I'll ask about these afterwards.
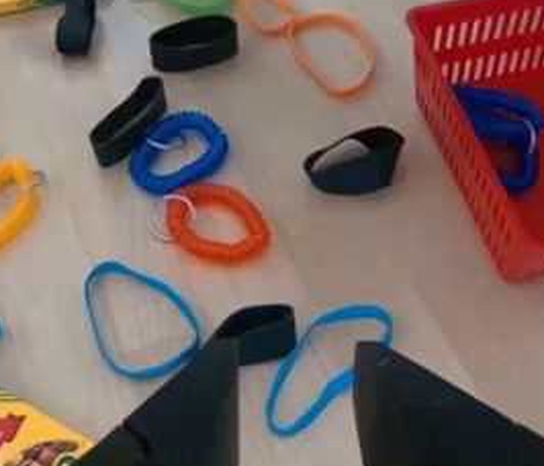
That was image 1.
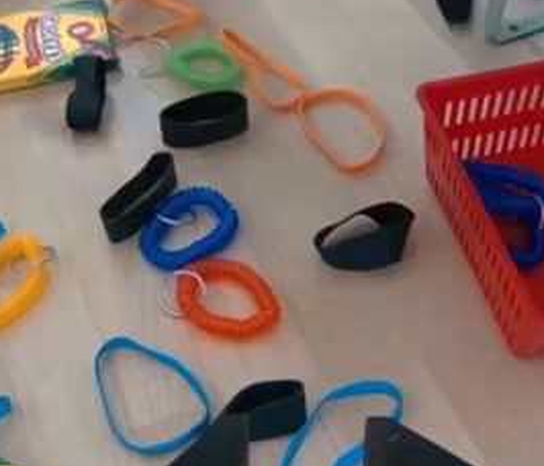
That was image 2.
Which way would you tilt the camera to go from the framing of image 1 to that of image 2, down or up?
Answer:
up
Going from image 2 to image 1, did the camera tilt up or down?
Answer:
down
